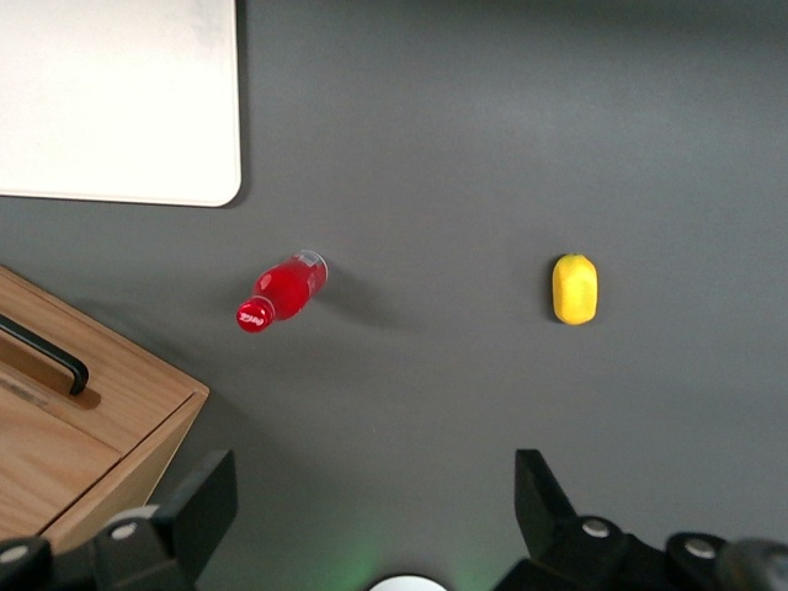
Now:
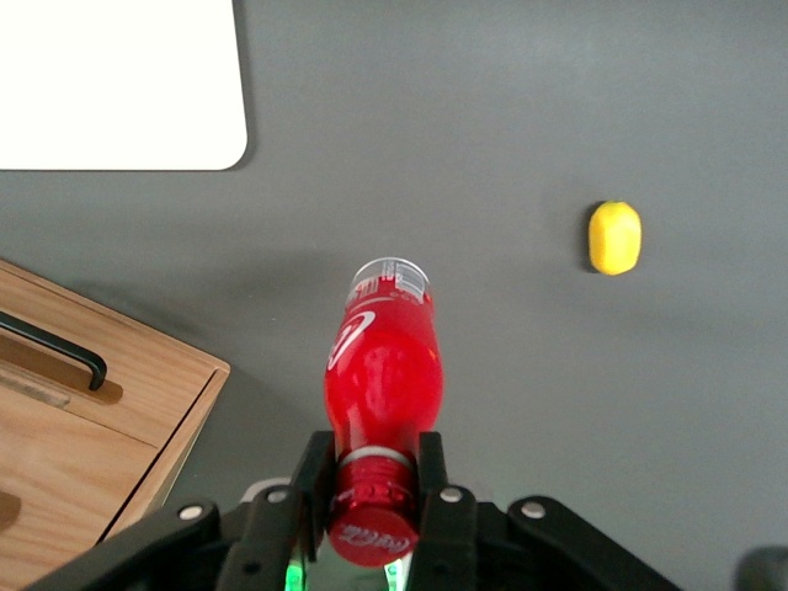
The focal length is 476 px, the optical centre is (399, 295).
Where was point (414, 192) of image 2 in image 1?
[388, 237]
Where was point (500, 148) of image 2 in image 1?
[468, 201]
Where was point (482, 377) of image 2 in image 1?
[450, 420]
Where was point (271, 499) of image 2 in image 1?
on the gripper
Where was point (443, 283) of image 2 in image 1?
[414, 324]
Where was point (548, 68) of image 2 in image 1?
[512, 132]
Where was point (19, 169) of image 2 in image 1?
[45, 198]
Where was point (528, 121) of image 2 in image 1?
[494, 178]
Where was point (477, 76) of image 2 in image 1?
[447, 137]
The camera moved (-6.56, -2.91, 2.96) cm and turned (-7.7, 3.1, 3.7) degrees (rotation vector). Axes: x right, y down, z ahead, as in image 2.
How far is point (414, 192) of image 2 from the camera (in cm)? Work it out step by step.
In image 1: (388, 237)
Lens distortion: small
With the camera's turn undone = (388, 237) rotated by (7.7, -3.1, -3.7) degrees = (356, 172)
Shift in x = 356 - 414 = -58 px
Pixels from centre = 356 - 399 = -43 px
Depth = (focal length × move right - pixels from centre × move ahead) / shift = (476 × (-6.56) - (-43) × 2.96) / (-58) = (-3122.56 - (-127.28)) / (-58) = -2995.28 / (-58) = 51.6 cm
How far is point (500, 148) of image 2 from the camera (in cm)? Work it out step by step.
In image 1: (468, 201)
Lens distortion: small
With the camera's turn undone = (468, 201) rotated by (7.7, -3.1, -3.7) degrees = (435, 130)
Shift in x = 435 - 500 = -65 px
Pixels from centre = 435 - 399 = 36 px
Depth = (focal length × move right - pixels from centre × move ahead) / shift = (476 × (-6.56) - 36 × 2.96) / (-65) = (-3122.56 - 106.56) / (-65) = -3229.12 / (-65) = 49.7 cm
